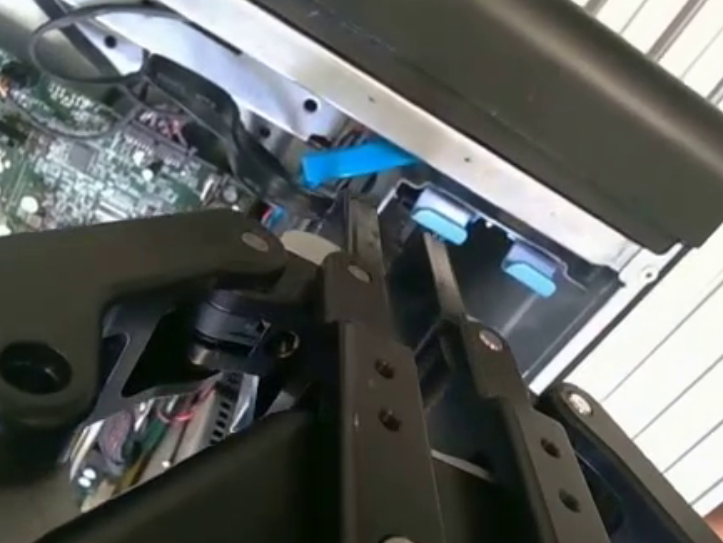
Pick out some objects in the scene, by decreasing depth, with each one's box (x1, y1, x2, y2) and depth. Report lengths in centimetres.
- black cable: [3, 80, 139, 142], 31.8 cm
- black cable: [28, 3, 189, 85], 21.4 cm
- light blue plastic latch: [503, 244, 558, 297], 18.9 cm
- blue plastic tab: [412, 211, 468, 246], 18.6 cm
- light blue plastic latch: [412, 189, 474, 246], 18.2 cm
- blue plastic tab: [301, 137, 417, 189], 17.3 cm

